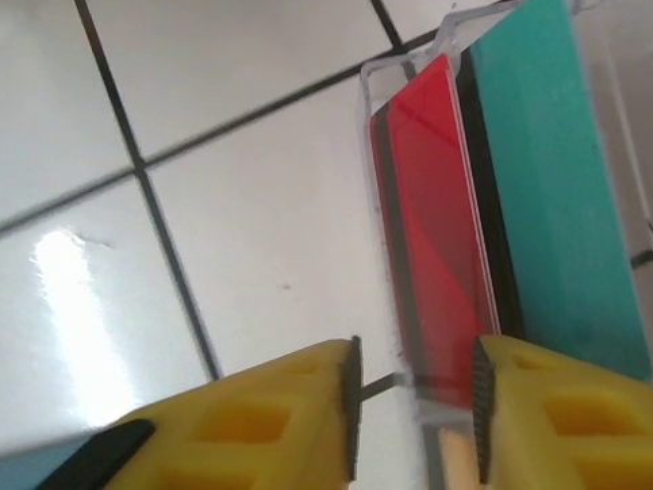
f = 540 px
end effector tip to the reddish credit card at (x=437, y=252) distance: 1.9 inches.
